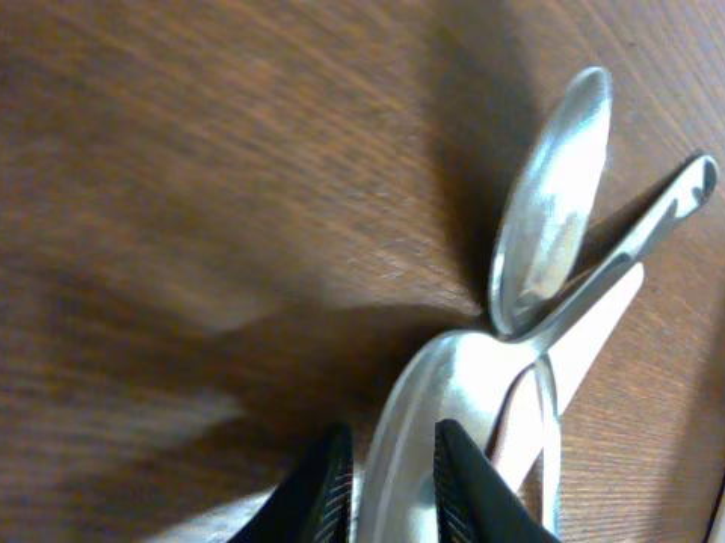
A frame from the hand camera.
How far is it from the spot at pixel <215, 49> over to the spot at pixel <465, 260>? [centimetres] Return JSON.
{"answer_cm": 6.7}
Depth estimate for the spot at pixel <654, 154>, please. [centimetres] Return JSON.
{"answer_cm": 15.4}
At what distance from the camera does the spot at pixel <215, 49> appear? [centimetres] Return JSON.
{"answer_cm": 7.8}
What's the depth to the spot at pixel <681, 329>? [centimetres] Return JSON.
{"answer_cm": 18.2}
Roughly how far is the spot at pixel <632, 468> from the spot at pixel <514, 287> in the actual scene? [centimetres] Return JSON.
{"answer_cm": 11.4}
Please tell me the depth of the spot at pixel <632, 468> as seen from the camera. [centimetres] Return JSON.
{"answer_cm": 17.5}
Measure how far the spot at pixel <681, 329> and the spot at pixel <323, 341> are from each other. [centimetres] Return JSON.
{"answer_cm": 15.9}
